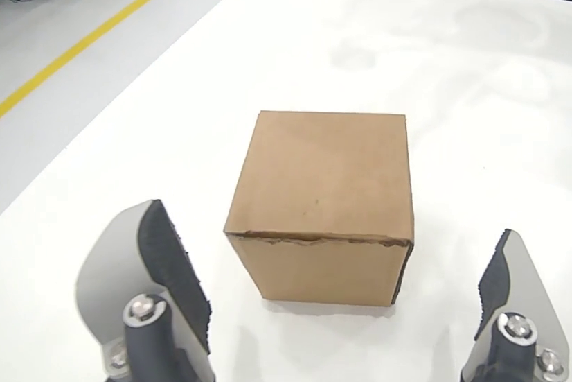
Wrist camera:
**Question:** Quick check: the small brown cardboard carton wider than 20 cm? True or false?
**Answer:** false

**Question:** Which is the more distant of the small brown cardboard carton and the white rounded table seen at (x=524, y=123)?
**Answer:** white rounded table

